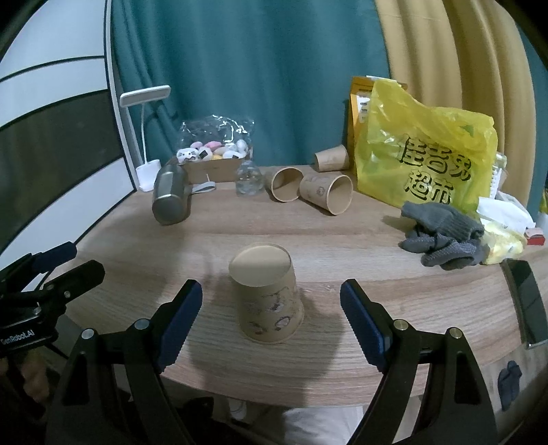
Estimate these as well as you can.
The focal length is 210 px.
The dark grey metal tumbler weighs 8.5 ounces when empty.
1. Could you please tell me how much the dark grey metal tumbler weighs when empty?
8.5 ounces
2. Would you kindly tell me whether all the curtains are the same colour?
No, some are teal and some are beige.
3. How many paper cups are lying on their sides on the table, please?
Three cups
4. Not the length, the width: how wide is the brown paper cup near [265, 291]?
approximately 5.2 centimetres
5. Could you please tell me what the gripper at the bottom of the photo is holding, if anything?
It isn't holding anything; its two fingers are open.
